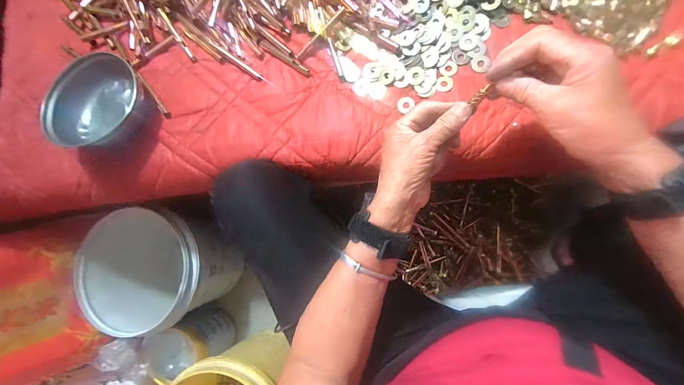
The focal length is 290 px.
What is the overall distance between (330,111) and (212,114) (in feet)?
0.568

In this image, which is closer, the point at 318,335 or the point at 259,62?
the point at 318,335

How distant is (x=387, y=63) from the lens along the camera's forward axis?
383 millimetres

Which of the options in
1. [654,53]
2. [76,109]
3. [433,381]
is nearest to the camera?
[433,381]

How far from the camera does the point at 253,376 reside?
0.599 m

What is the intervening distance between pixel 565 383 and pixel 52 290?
2.960 ft

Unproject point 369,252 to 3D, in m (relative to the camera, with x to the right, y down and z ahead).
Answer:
(0.027, 0.059, 0.288)

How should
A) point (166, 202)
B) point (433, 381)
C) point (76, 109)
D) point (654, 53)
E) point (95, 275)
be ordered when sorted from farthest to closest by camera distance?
point (95, 275), point (166, 202), point (76, 109), point (654, 53), point (433, 381)

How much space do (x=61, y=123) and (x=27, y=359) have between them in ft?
2.044

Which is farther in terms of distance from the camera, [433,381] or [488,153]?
[488,153]

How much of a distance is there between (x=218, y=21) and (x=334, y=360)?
0.463 metres

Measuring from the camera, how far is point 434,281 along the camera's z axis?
2.030 ft

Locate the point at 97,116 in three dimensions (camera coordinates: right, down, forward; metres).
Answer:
(-0.368, -0.114, 0.437)

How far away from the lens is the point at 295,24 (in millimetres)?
406

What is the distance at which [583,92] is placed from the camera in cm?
22.9

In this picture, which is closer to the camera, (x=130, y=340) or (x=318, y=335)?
(x=318, y=335)

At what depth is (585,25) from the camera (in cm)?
35.0

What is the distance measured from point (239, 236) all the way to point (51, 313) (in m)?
0.630

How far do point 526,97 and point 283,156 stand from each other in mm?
277

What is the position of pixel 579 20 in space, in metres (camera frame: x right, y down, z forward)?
(0.288, -0.208, 0.352)

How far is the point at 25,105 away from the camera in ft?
1.585

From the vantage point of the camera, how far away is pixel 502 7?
1.202 feet

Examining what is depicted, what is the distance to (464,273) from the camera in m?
0.616
